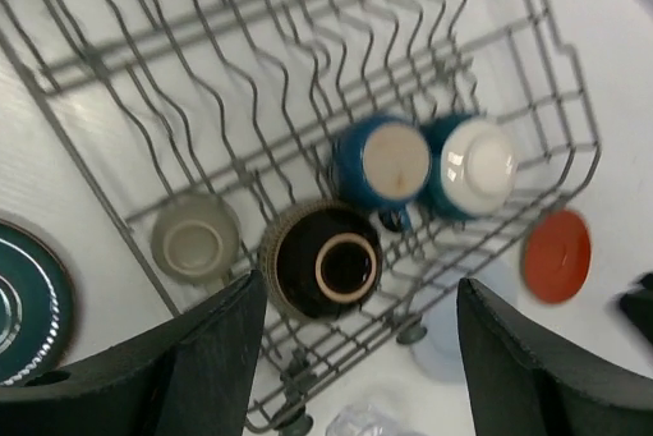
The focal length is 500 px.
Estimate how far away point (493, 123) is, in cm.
47.6
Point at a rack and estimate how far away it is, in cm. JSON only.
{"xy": [196, 55], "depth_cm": 39.7}
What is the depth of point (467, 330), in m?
0.133
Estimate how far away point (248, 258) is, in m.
0.427
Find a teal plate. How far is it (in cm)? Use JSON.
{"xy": [22, 287], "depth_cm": 34.3}
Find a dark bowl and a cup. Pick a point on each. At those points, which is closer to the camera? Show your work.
Dark bowl: pixel (321, 251), depth ≈ 38.8 cm
Cup: pixel (472, 180), depth ≈ 45.6 cm
Comparison: 38.8 < 45.6
Closer: dark bowl
